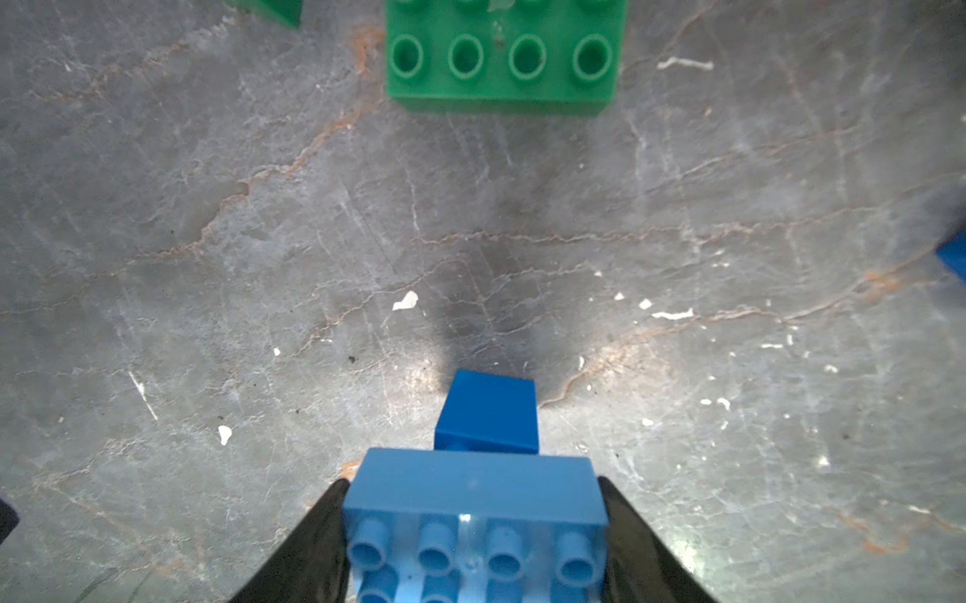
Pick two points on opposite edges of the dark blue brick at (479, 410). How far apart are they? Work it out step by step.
Real size ≈ 3.2 cm
Edge pixels: (442, 409), (537, 414)
Size in pixels = √((537 − 442)² + (414 − 409)²) = 95 px
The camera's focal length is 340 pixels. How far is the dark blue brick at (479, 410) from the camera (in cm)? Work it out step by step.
Distance = focal length × real size ÷ size in pixels = 340 × 3.2 ÷ 95 = 11.5 cm
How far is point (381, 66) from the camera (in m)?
0.113
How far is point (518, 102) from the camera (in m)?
0.095
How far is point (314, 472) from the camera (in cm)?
16.2
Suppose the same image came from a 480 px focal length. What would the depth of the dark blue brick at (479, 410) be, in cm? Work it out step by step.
Distance = focal length × real size ÷ size in pixels = 480 × 3.2 ÷ 95 = 16.2 cm
